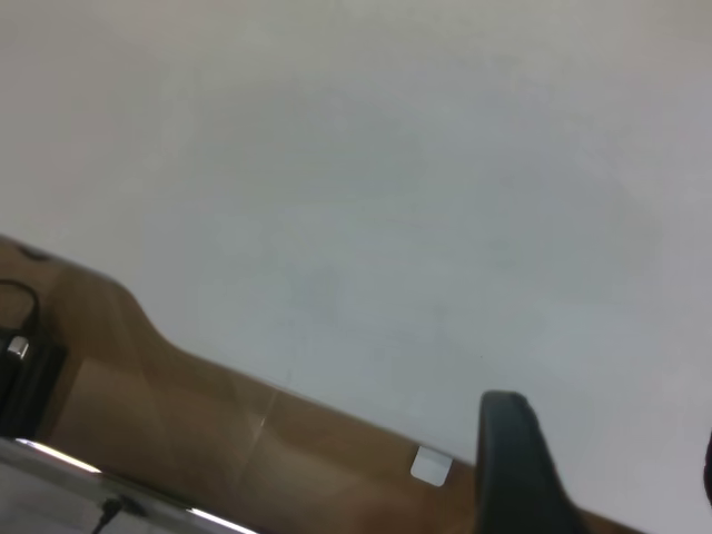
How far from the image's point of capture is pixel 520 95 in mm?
452

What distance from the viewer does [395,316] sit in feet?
1.34

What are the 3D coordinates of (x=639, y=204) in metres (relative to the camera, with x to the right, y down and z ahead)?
(0.183, -0.044, 0.433)

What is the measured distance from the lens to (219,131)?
0.44 metres

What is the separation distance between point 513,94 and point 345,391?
0.23 metres

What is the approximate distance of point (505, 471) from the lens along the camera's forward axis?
96 millimetres

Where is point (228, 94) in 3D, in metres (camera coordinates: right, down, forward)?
(-0.080, -0.118, 0.447)

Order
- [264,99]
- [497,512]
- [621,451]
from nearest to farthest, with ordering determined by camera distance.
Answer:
[497,512], [621,451], [264,99]

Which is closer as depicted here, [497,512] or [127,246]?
[497,512]

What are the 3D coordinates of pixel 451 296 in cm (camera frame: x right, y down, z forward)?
(6.2, 1.5, 41.3)

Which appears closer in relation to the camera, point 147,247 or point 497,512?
point 497,512

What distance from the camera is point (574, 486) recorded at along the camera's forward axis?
0.39m

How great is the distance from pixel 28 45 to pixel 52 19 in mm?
24

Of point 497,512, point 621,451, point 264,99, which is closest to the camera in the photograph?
point 497,512

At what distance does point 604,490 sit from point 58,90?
0.42 m

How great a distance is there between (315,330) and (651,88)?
0.910 feet

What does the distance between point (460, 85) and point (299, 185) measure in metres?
0.13

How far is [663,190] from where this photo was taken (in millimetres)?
436

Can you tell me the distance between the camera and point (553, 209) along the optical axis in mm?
430

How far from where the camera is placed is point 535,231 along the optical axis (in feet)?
1.40

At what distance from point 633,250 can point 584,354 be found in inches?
2.94

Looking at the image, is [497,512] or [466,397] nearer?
[497,512]

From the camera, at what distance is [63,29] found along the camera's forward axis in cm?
45.7
